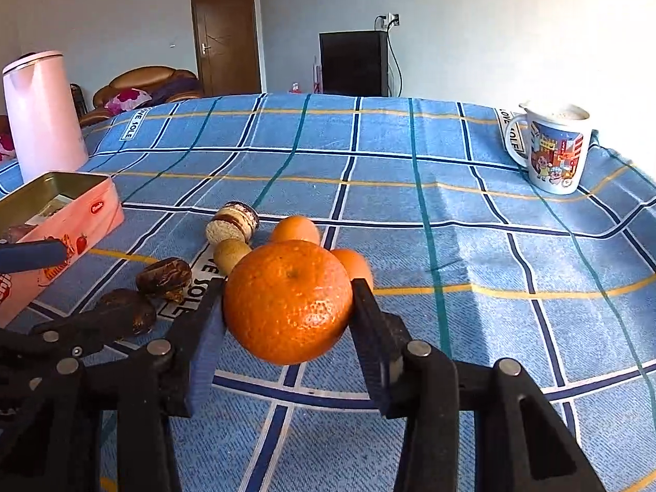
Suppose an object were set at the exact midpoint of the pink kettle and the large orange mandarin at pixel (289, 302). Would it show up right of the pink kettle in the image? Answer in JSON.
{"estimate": "yes"}
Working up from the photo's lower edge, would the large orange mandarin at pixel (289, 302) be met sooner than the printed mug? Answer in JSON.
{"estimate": "yes"}
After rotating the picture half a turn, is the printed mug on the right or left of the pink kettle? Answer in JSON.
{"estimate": "left"}
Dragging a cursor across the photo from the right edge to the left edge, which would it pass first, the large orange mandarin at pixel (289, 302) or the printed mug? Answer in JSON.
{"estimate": "the printed mug"}
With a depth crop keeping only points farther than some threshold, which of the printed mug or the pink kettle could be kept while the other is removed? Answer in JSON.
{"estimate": "the pink kettle"}
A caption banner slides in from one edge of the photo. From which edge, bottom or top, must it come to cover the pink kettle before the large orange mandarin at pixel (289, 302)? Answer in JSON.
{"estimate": "top"}
